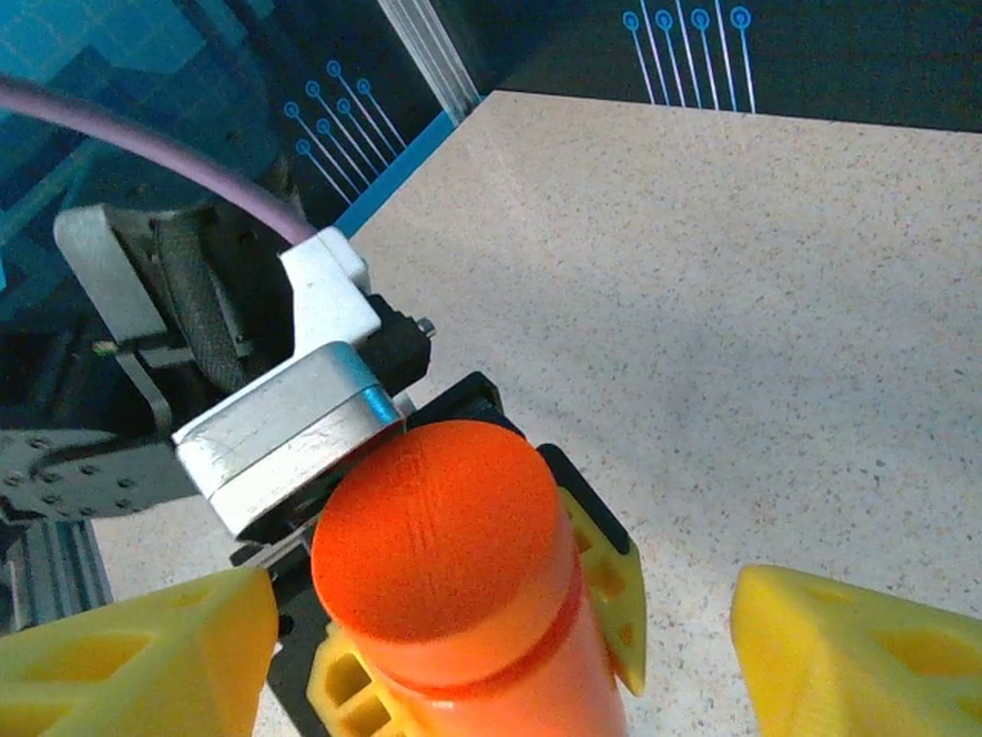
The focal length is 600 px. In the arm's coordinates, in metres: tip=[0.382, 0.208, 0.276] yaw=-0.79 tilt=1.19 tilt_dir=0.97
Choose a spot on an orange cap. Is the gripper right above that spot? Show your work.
Orange cap: pixel (438, 530)
Where the gripper would land: (502, 597)
Gap right in the image ≈ -0.010 m
Gap up in the image ≈ 0.011 m
Image right, in the arm's axes = (cos(yaw), sin(yaw)) = (cos(-0.79), sin(-0.79)) = (0.704, -0.710)
Image up, in the arm's axes = (-sin(yaw), cos(yaw)) = (0.710, 0.704)
Move = gap right × image right + gap up × image up = -0.010 × (0.704, -0.710) + 0.011 × (0.710, 0.704) = (0.001, 0.015) m
New position = tip + move = (0.382, 0.208) + (0.001, 0.015) = (0.383, 0.223) m
Length of the move = √(0.001² + 0.015²) = 0.015 m
Lined up (within 0.02 m)? 0.015 < 0.02, so yes
